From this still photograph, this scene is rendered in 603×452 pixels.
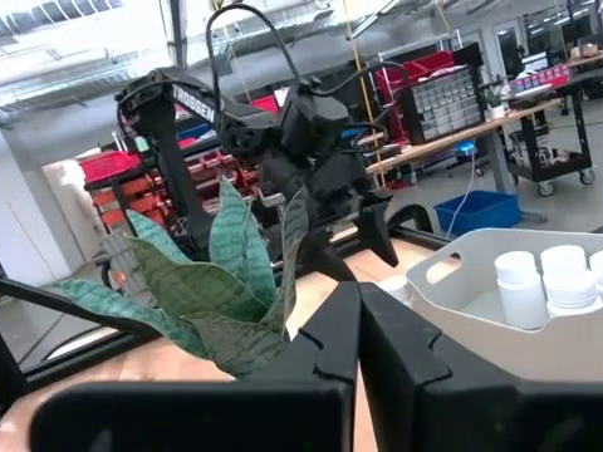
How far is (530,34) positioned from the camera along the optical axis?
4.537 meters

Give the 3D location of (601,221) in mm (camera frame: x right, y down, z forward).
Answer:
(1807, -27, 2363)

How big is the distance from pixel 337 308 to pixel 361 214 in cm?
43.0

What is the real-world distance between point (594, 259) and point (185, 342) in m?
0.348

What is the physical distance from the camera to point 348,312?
0.274ft

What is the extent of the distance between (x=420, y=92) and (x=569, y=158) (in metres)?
1.456

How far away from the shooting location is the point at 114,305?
0.298 m

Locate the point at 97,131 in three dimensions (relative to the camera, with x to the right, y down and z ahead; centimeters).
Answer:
(-233.2, -108.6, 469.8)

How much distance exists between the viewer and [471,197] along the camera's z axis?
2970mm

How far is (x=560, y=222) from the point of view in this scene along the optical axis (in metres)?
2.539

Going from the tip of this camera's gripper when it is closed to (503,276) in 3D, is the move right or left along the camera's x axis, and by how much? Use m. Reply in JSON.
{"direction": "right", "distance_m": 0.184}

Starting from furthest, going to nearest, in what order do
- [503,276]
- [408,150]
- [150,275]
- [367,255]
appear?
1. [408,150]
2. [367,255]
3. [503,276]
4. [150,275]

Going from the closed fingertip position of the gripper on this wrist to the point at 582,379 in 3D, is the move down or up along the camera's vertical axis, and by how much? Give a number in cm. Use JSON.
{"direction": "down", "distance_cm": 9.1}

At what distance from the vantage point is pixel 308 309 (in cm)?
62.7

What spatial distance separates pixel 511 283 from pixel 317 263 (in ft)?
0.672

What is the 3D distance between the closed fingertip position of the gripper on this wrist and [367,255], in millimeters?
672

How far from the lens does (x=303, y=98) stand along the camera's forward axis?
460mm

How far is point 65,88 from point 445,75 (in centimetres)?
387.2

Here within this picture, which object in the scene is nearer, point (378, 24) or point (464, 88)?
point (464, 88)

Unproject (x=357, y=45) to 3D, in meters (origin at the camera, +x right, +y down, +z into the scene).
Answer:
(0.666, -2.136, 4.773)

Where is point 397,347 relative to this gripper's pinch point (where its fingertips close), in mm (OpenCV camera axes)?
(2, 2, -41)

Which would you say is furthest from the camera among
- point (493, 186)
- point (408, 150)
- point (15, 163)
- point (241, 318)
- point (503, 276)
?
point (15, 163)

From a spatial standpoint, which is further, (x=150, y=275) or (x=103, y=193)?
(x=103, y=193)

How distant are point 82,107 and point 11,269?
1976 mm

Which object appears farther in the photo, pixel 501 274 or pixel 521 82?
pixel 521 82

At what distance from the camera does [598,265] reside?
0.331 metres

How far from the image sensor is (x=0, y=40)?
11.648ft
